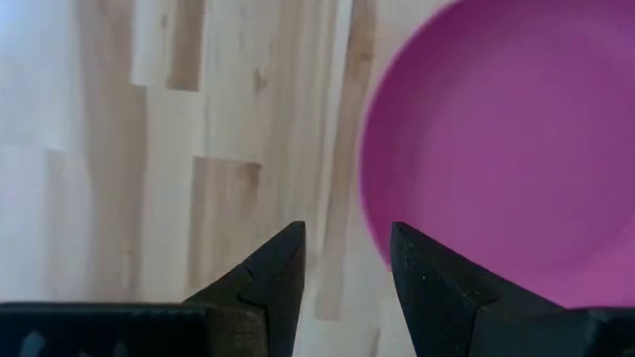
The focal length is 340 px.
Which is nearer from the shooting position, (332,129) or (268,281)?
(268,281)

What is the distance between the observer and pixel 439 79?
19.5 cm

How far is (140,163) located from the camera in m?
0.221

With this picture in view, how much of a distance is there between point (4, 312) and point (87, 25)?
0.238 meters

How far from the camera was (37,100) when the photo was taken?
22.1 cm

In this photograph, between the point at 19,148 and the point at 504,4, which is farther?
the point at 19,148

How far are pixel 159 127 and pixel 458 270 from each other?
0.202 meters

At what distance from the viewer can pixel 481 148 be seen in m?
0.201

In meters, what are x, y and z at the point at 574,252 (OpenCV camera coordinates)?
(0.156, 0.045, 0.202)

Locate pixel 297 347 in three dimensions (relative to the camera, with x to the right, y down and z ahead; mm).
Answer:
(-13, 114, 228)

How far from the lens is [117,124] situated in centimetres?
21.9

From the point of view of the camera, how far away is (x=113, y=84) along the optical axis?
0.216m

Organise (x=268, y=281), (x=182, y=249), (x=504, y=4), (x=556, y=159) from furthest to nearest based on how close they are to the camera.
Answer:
(x=182, y=249), (x=556, y=159), (x=504, y=4), (x=268, y=281)

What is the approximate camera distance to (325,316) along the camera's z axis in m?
0.224

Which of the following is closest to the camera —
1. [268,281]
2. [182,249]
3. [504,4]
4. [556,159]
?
[268,281]

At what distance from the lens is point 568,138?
0.196 meters

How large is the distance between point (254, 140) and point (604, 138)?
0.207 m

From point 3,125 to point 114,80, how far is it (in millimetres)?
85

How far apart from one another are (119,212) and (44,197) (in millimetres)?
53

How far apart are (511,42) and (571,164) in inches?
3.16

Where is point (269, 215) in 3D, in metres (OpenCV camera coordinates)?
(-0.031, 0.024, 0.219)

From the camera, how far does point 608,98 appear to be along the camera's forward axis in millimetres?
190

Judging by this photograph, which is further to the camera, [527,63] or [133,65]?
[133,65]
